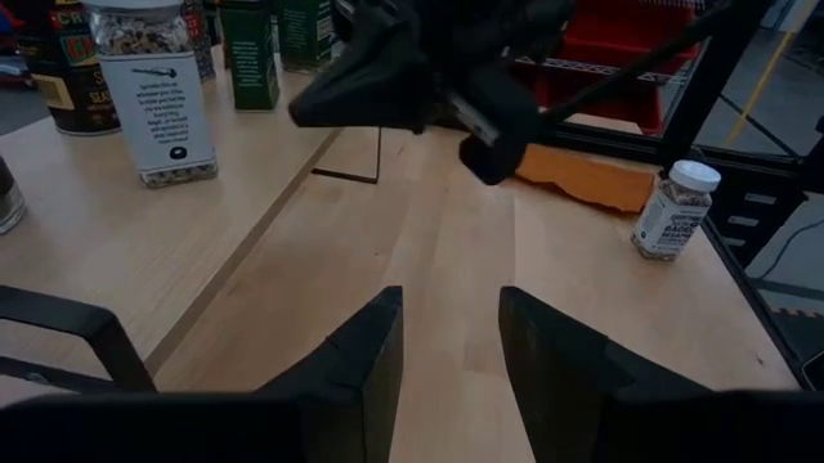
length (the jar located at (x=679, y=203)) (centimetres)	11
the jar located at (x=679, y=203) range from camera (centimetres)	44
